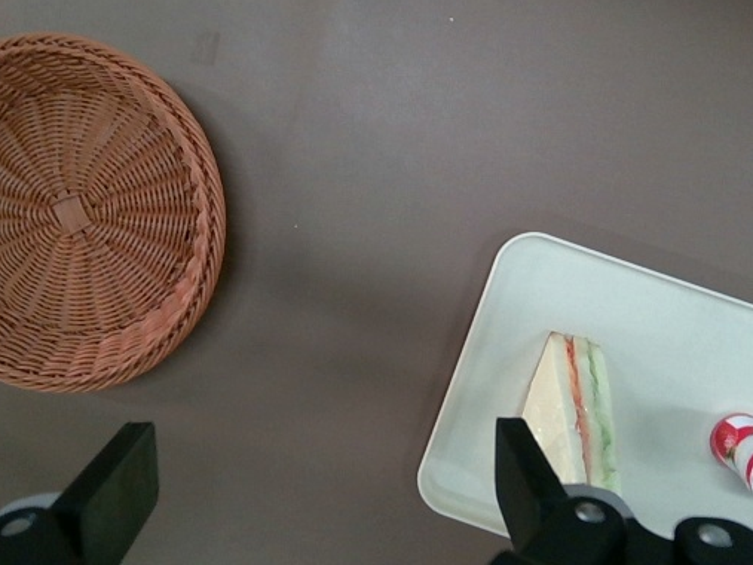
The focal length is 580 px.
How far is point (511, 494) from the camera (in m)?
0.131
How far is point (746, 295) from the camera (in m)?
0.488
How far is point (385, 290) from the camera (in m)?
0.508
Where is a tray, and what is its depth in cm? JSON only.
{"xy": [695, 356], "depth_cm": 49.3}
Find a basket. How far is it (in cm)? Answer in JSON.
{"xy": [55, 199], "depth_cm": 51.3}
